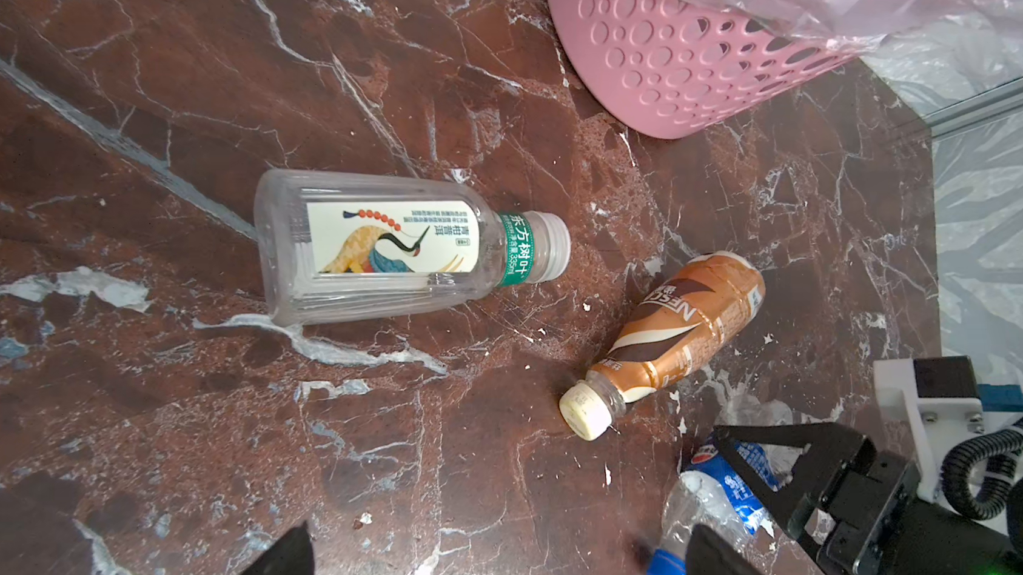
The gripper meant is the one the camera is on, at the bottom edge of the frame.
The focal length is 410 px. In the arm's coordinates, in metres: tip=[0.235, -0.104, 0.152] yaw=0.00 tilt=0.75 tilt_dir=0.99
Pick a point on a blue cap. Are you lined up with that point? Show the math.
Blue cap: pixel (668, 571)
Spot straight below the gripper: (372, 457)
Error right in the picture ≈ 0.201 m
Error up in the picture ≈ -0.086 m
Picture right, in the arm's axes = (cos(yaw), sin(yaw)) = (cos(0.00), sin(0.00)) = (1.000, 0.000)
Picture up, in the arm's axes = (-sin(yaw), cos(yaw)) = (0.000, 1.000)
Move = error right × picture right + error up × picture up = 0.201 × (1.000, 0.000) + (-0.086) × (0.000, 1.000) = (0.201, -0.086) m
Goal = tip + move = (0.235, -0.104) + (0.201, -0.086) = (0.436, -0.190) m
Length of the move = √(0.201² + (-0.086)²) = 0.219 m
Lined up (within 0.02 m)? 0.219 ≥ 0.02, so no
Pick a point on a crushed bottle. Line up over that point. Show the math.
Crushed bottle: pixel (712, 504)
Spot straight below the gripper: (372, 457)
Error right in the picture ≈ 0.233 m
Error up in the picture ≈ -0.045 m
Picture right, in the arm's axes = (cos(yaw), sin(yaw)) = (cos(0.00), sin(0.00)) = (1.000, 0.000)
Picture up, in the arm's axes = (-sin(yaw), cos(yaw)) = (0.000, 1.000)
Move = error right × picture right + error up × picture up = 0.233 × (1.000, 0.000) + (-0.045) × (0.000, 1.000) = (0.233, -0.045) m
Goal = tip + move = (0.235, -0.104) + (0.233, -0.045) = (0.468, -0.149) m
Length of the move = √(0.233² + (-0.045)²) = 0.237 m
Lined up to begin with (within 0.02 m)? 0.237 ≥ 0.02, so no
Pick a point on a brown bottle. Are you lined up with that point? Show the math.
Brown bottle: pixel (668, 334)
Spot straight below the gripper: (372, 457)
Error right in the picture ≈ 0.174 m
Error up in the picture ≈ 0.065 m
Picture right, in the arm's axes = (cos(yaw), sin(yaw)) = (cos(0.00), sin(0.00)) = (1.000, 0.000)
Picture up, in the arm's axes = (-sin(yaw), cos(yaw)) = (0.000, 1.000)
Move = error right × picture right + error up × picture up = 0.174 × (1.000, 0.000) + 0.065 × (0.000, 1.000) = (0.174, 0.065) m
Goal = tip + move = (0.235, -0.104) + (0.174, 0.065) = (0.409, -0.039) m
Length of the move = √(0.174² + 0.065²) = 0.186 m
Lined up (within 0.02 m)? 0.186 ≥ 0.02, so no
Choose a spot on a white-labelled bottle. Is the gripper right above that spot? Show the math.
White-labelled bottle: pixel (384, 252)
Spot straight below the gripper: (372, 457)
Error right in the picture ≈ -0.010 m, ignoring height (the point only appears right of the landing spot because of the viewpoint)
Error up in the picture ≈ 0.088 m
Picture right, in the arm's axes = (cos(yaw), sin(yaw)) = (cos(0.00), sin(0.00)) = (1.000, 0.000)
Picture up, in the arm's axes = (-sin(yaw), cos(yaw)) = (0.000, 1.000)
Move = error right × picture right + error up × picture up = -0.010 × (1.000, 0.000) + 0.088 × (0.000, 1.000) = (-0.010, 0.088) m
Goal = tip + move = (0.235, -0.104) + (-0.010, 0.088) = (0.225, -0.016) m
Length of the move = √((-0.010)² + 0.088²) = 0.089 m
Lined up (within 0.02 m)? 0.089 ≥ 0.02, so no
